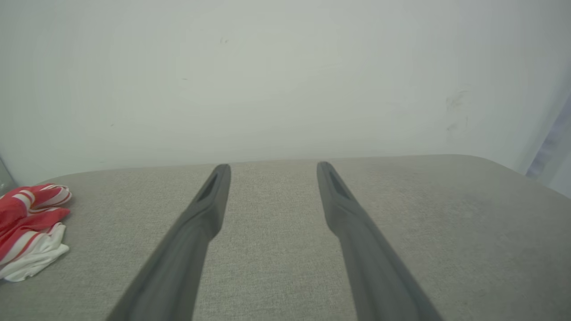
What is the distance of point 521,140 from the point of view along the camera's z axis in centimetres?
81.3

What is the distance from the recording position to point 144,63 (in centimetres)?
51.9

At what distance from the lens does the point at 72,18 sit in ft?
1.50

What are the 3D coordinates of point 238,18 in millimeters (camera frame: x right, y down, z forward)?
(-109, -325, 511)

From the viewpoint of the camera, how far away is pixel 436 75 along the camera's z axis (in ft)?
2.13

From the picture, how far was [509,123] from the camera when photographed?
2.524 feet

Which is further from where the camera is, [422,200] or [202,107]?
[202,107]

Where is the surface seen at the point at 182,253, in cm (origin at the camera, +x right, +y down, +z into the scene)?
(-3.0, 2.9, 6.3)

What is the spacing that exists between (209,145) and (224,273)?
44.6 cm

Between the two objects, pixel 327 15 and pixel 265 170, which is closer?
pixel 265 170

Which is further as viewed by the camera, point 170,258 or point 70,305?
point 70,305

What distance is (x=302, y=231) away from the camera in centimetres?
29.2

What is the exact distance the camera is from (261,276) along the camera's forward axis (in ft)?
0.77

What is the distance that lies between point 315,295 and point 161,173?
14.48 inches

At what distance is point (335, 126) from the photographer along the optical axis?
2.175 feet

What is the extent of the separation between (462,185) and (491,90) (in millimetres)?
532

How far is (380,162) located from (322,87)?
0.26 m
